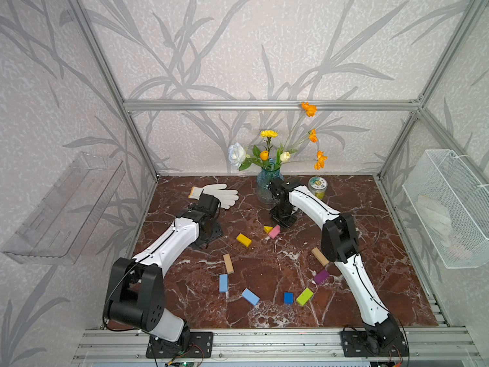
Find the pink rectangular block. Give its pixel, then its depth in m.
(275, 231), 1.009 m
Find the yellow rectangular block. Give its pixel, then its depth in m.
(244, 240), 0.987 m
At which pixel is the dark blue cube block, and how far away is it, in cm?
(288, 297), 84.9 cm
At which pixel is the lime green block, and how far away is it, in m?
(306, 294), 0.848 m
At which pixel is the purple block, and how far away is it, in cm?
(320, 277), 89.0 cm
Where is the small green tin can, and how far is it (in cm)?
(317, 185), 107.5 cm
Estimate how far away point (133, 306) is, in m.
0.45
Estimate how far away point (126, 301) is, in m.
0.45
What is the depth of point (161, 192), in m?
1.17
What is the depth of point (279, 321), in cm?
80.2
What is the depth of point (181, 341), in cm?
65.8
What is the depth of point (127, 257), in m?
1.00
